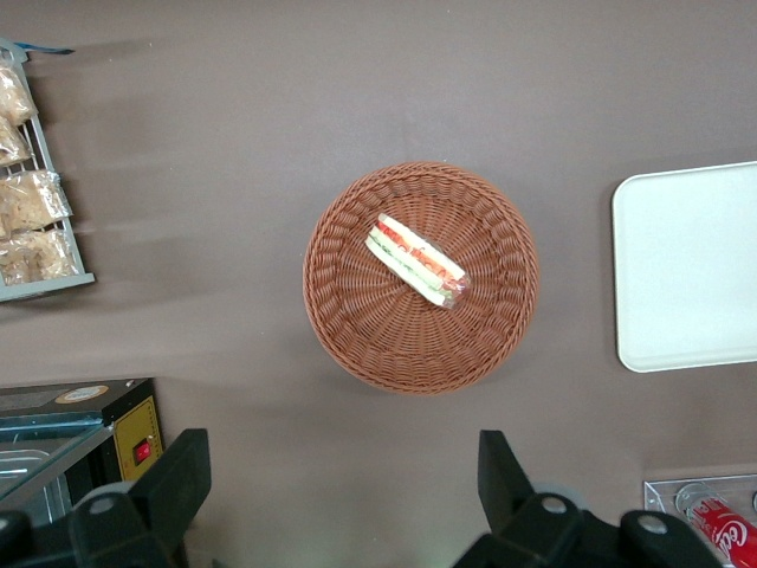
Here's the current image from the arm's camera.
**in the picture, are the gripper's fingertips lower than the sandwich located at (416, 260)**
Yes.

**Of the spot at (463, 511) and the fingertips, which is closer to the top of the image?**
The fingertips are nearer the top of the image than the spot at (463, 511).

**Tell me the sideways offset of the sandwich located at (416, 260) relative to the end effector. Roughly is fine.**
Best guess: 5 centimetres to the right.

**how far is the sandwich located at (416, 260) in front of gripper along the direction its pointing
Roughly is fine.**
I'd say 37 centimetres.

